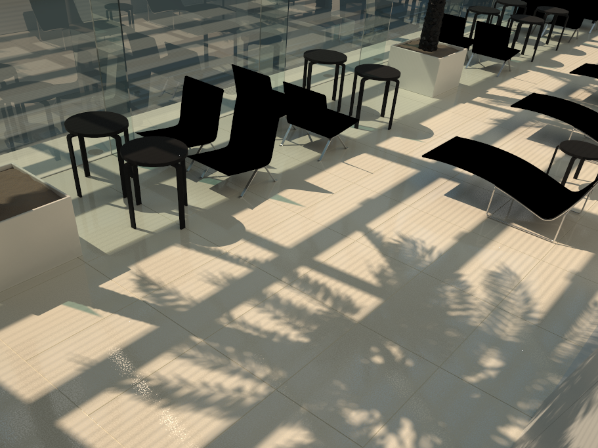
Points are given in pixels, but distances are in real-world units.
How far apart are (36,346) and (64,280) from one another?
36.0 inches

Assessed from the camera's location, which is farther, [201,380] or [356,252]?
[356,252]

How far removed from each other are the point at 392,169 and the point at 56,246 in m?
4.45

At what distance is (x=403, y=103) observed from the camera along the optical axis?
10.3 metres

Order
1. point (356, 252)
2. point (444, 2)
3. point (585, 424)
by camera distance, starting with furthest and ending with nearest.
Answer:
1. point (444, 2)
2. point (356, 252)
3. point (585, 424)

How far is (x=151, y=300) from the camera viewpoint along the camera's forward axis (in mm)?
5135

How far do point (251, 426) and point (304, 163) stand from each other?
15.0 ft

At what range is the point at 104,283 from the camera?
209 inches

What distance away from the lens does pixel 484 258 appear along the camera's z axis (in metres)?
6.18

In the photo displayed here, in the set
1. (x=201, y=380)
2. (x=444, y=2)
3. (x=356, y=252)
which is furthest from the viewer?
(x=444, y=2)

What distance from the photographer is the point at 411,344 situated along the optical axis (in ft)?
16.0

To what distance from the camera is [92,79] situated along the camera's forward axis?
7.14 metres

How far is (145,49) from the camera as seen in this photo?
7607mm

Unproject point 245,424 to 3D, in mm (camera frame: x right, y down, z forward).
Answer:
(-386, 1442, 3975)

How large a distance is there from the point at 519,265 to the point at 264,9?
210 inches

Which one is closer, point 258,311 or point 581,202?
point 258,311

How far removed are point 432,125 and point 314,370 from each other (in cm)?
598

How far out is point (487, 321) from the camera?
5.25m

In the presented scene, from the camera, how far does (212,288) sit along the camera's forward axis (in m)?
5.37

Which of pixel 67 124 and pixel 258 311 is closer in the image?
pixel 258 311

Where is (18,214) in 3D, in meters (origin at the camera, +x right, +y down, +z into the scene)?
(-2.47, -0.08, 5.08)

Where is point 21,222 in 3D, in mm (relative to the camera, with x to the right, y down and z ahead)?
(-2428, -10, 5031)

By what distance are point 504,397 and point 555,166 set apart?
496 cm
